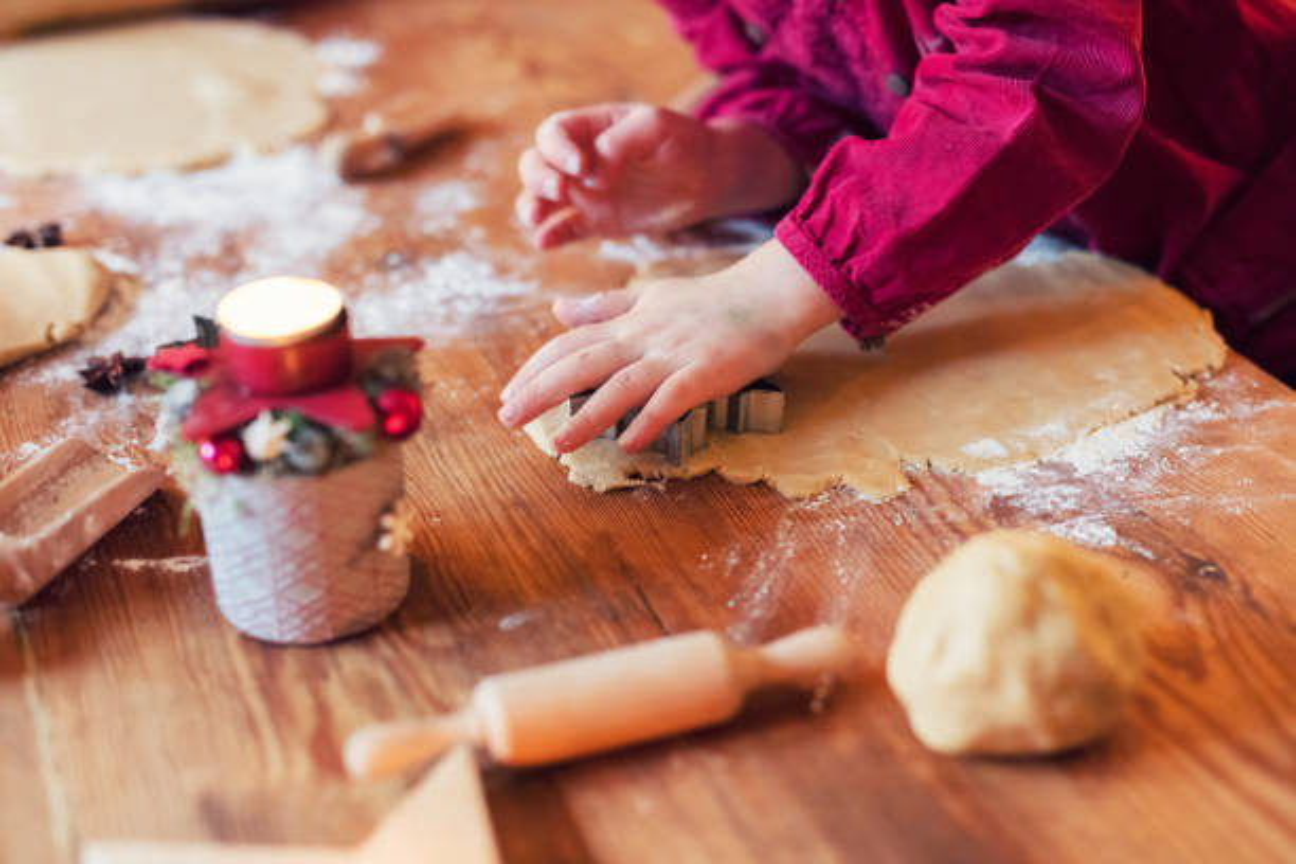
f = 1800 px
Query: In person, which is bigger, the candle holder at pixel (293, 460) or the red ribbon at pixel (248, 405)? Format: JSON
Result: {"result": "candle holder"}
Query: Determine the physical width of the burlap wrapped jar at pixel (306, 549). Report lengths in cm. Format: JSON
Result: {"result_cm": 6.7}
Query: Measure longest side of the wooden rolling pin on table at pixel (604, 702). Report lengths in cm. Format: JSON
Result: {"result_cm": 17.3}
Query: How wide is the dough ball at pixel (1015, 646) where the fingers would close on it (cm)? Format: JSON
Result: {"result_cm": 8.5}
